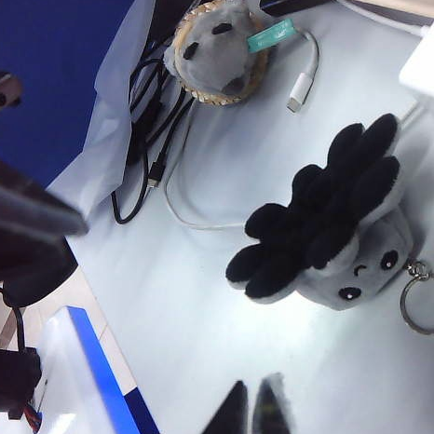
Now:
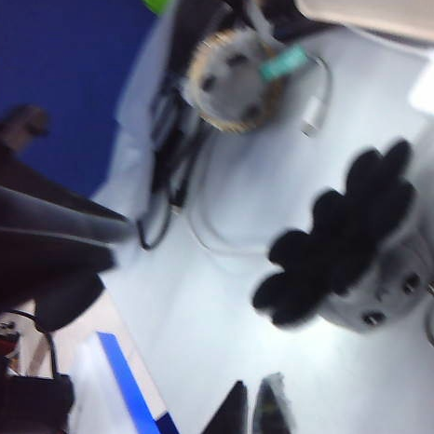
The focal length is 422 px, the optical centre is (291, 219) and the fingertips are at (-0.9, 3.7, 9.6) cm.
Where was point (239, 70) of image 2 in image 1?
[224, 39]
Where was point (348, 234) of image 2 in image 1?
[328, 208]
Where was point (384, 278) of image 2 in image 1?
[362, 254]
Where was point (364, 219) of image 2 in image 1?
[344, 193]
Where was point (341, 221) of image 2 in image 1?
[320, 195]
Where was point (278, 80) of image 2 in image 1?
[263, 52]
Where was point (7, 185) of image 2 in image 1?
out of view
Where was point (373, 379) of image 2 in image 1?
[348, 356]
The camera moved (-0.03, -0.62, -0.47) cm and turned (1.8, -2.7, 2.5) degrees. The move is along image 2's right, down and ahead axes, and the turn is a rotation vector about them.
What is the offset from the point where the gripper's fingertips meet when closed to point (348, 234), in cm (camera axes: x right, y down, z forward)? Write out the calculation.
Same point in image 1: (328, 208)
Lens distortion: small
Without the rotation = (328, 208) rotated by (-1.8, 2.7, -2.5) degrees = (348, 219)
Disparity in y = 219 − 234 = -15 px
Pixels from centre = 219 − 219 = 0 px
Depth = (focal length × move down − pixels from centre × move ahead) ÷ disparity = (422 × (-0.62) − 0 × (-0.47)) ÷ (-15) = (-261.64 − 0) ÷ (-15) = -261.64 ÷ (-15) = 17.4 cm
Right of the camera = (x − centre x) × depth ÷ focal length = (348 − 291) × 17.4 ÷ 422 = 2.4 cm
Down from the camera = (y − centre y) × depth ÷ focal length = (234 − 219) × 17.4 ÷ 422 = 0.6 cm
From the fingertips = (right, down, depth) − fingertips = (2.4, 0.6, 17.4) − (-0.9, 3.7, 9.6) = (3.3, -3.1, 7.8) cm
Between the fingers? no
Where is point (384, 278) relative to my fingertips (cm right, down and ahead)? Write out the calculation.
Same point in image 1: (362, 254)
Lens distortion: small
Without the rotation = (362, 254) rotated by (-1.8, 2.7, -2.5) degrees = (385, 264)
Disparity in y = 264 − 278 = -14 px
Pixels from centre = 264 − 219 = 45 px
Depth = (focal length × move down − pixels from centre × move ahead) ÷ disparity = (422 × (-0.62) − 45 × (-0.47)) ÷ (-14) = (-261.64 − (-21.15)) ÷ (-14) = -240.49 ÷ (-14) = 17.2 cm
Right of the camera = (x − centre x) × depth ÷ focal length = (384 − 291) × 17.2 ÷ 422 = 3.8 cm
Down from the camera = (y − centre y) × depth ÷ focal length = (278 − 219) × 17.2 ÷ 422 = 2.4 cm
From the fingertips = (right, down, depth) − fingertips = (3.8, 2.4, 17.2) − (-0.9, 3.7, 9.6) = (4.7, -1.3, 7.6) cm
Between the fingers? no
